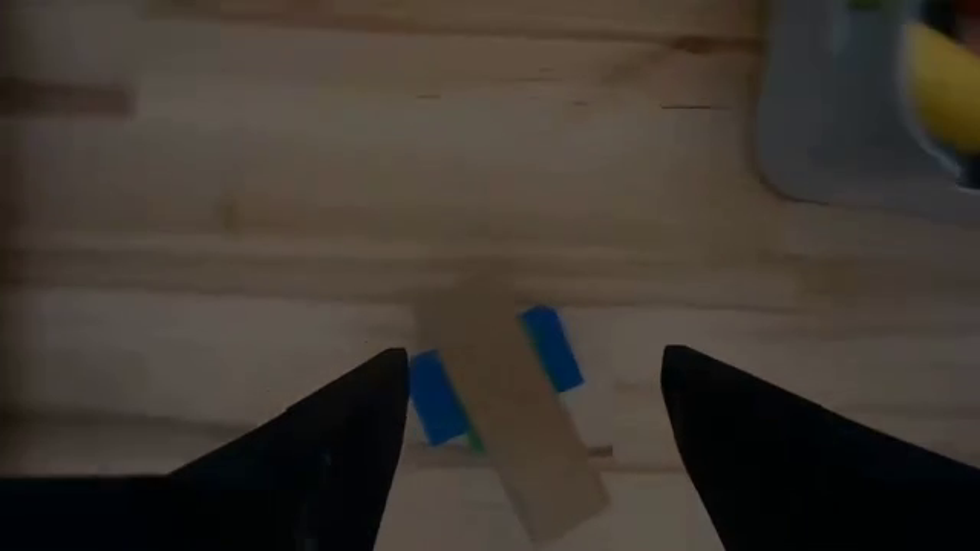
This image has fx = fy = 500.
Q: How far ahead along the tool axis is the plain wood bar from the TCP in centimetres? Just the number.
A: 2.5
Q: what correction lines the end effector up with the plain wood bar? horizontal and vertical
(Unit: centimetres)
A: left: 0.4 and down: 2.6
